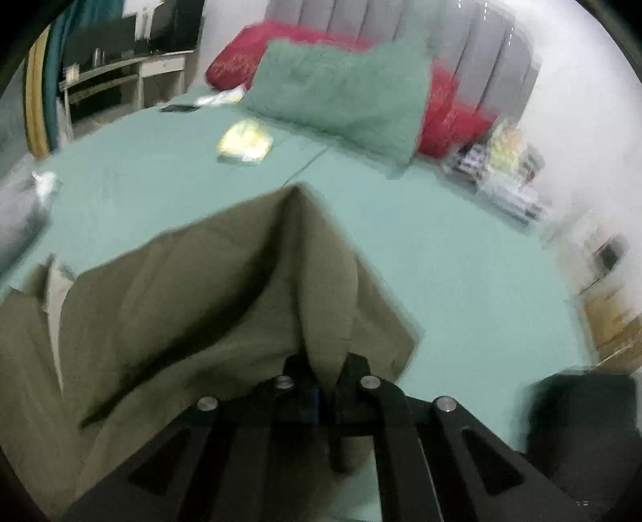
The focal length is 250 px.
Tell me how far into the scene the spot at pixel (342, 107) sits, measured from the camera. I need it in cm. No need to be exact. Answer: About 57 cm.
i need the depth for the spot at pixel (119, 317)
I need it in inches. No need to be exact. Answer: About 6 in.
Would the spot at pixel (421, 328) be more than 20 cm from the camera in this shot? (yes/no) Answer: Yes.
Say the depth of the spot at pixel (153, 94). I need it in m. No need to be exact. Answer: About 1.08 m.
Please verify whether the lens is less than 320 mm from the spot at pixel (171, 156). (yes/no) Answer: No.
